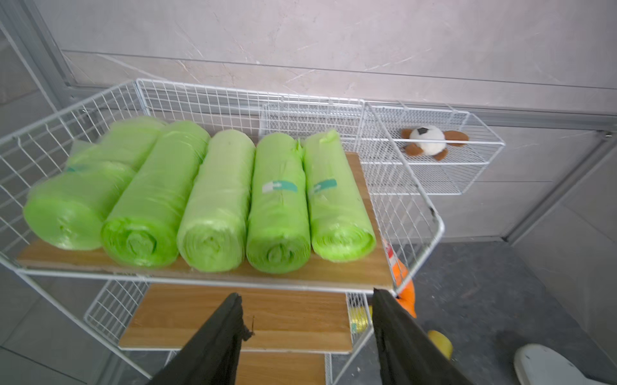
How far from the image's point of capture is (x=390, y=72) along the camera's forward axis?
41.5 cm

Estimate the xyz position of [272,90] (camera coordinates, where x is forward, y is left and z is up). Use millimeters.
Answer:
(417, 68, 170)

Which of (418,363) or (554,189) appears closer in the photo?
(418,363)

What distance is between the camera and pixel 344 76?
1.353 feet

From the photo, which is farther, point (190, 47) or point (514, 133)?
point (514, 133)

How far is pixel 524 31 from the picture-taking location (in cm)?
39.3

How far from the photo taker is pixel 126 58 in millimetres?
366

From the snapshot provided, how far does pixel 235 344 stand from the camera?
0.290ft

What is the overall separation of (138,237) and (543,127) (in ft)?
2.472

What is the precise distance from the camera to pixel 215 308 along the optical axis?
298 mm

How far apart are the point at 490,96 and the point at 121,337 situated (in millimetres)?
752

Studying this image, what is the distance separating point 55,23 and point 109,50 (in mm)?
70

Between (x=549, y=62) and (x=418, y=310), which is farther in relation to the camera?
(x=418, y=310)

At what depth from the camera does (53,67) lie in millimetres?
346

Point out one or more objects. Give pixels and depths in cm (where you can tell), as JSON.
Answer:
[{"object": "white wire shelf", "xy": [360, 270]}, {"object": "dark floor", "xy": [483, 283], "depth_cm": 63.7}, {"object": "orange plush", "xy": [405, 293]}, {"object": "yellow roll", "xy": [441, 341]}, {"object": "wire basket", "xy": [467, 179]}, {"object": "brown-and-white plush toy", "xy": [431, 133], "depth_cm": 39.4}]

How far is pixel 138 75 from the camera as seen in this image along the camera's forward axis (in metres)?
0.383

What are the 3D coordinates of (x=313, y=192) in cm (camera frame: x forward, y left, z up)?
(18.5, -0.5, -0.6)

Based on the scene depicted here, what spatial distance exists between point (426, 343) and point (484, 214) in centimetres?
84.6
